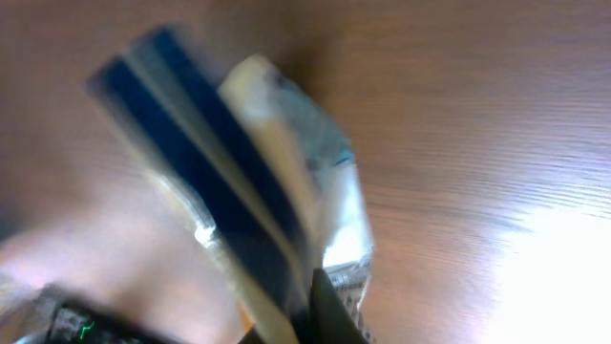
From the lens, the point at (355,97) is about 173 mm away.
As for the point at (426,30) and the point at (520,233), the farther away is the point at (520,233).
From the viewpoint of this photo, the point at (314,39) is 168 mm away.
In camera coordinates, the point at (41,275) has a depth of 669 mm.
